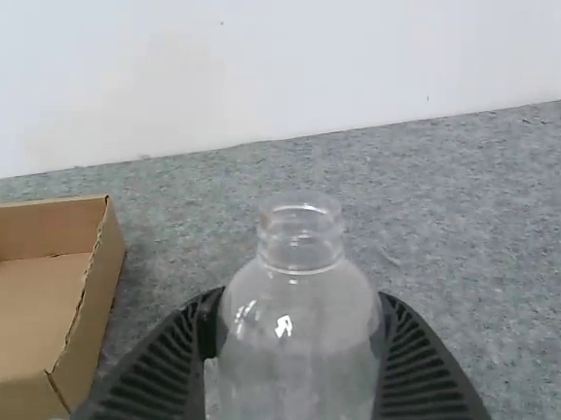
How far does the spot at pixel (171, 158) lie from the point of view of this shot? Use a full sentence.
In this image, the depth of the spot at pixel (171, 158) is roughly 48.9 centimeters.
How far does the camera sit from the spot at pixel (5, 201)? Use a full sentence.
Seen from the camera, the spot at pixel (5, 201) lies at a depth of 43.8 centimeters.
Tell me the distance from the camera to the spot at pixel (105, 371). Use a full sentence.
The spot at pixel (105, 371) has a depth from the camera of 27.6 centimeters.
